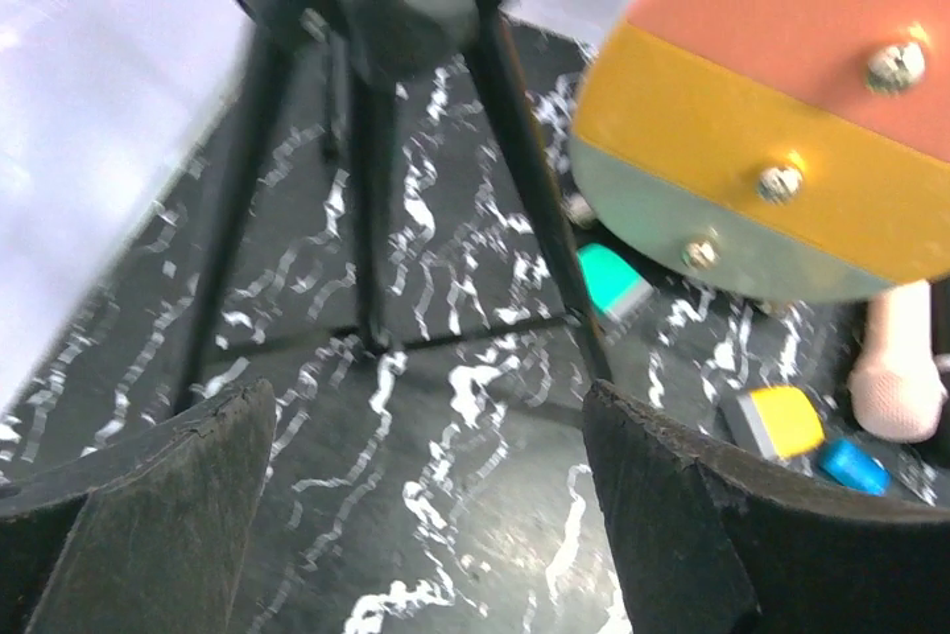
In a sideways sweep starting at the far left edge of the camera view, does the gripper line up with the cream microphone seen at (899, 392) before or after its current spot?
After.
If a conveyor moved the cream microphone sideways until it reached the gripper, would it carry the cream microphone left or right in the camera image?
Left.
